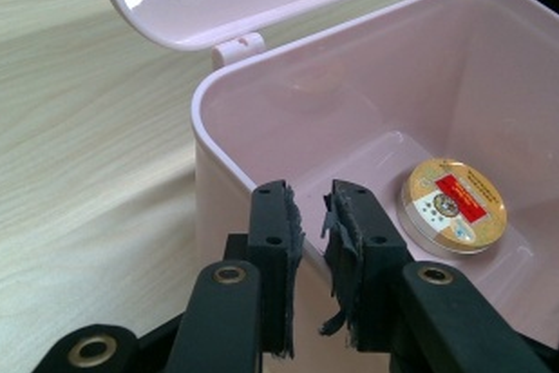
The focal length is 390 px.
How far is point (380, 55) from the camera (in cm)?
21.8
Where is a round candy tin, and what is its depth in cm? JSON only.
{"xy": [451, 209], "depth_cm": 25.6}
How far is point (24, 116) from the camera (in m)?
0.27
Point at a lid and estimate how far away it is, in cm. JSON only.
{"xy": [192, 13], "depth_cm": 16.3}
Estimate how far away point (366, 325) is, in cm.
8.1
